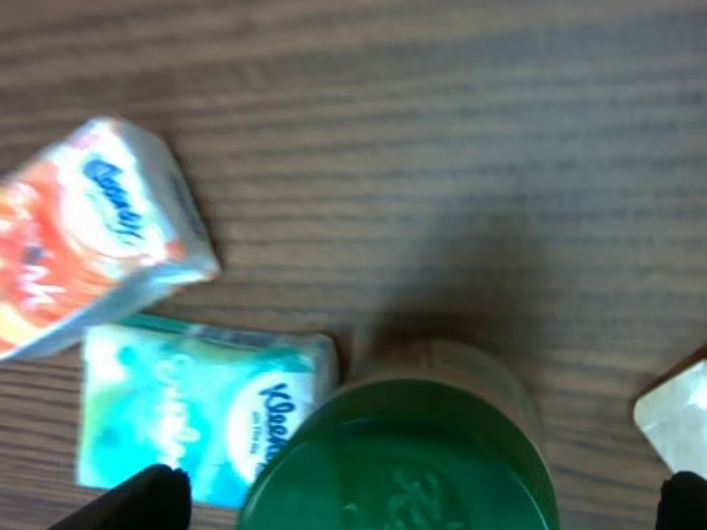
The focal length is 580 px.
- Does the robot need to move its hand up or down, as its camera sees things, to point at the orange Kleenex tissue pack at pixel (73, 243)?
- up
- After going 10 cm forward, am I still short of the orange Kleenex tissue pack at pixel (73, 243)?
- no
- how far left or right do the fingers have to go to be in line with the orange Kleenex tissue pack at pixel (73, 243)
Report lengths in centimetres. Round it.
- left 11 cm
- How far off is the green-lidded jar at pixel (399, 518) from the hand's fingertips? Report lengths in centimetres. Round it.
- 2 cm
